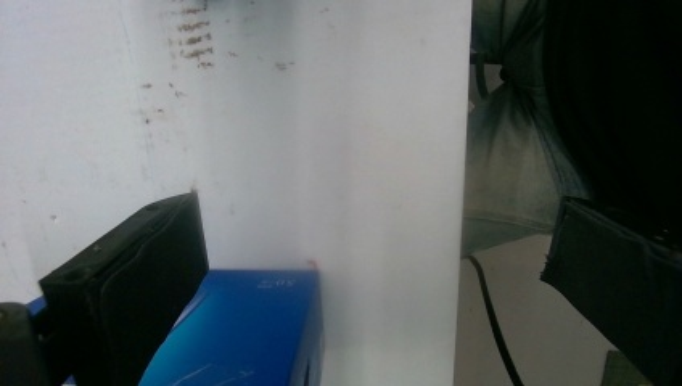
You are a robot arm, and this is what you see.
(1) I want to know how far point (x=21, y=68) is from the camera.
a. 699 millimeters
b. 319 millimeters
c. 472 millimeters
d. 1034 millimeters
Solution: b.
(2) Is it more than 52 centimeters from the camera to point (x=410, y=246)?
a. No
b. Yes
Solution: a.
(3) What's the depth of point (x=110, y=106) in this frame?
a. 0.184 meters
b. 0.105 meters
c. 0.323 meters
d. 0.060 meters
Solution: c.
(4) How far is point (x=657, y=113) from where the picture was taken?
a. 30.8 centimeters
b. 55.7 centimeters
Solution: a.
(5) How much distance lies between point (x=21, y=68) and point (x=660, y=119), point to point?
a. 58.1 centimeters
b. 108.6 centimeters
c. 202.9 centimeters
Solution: a.
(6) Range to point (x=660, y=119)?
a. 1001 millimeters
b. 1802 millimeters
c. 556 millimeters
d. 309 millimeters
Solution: d.
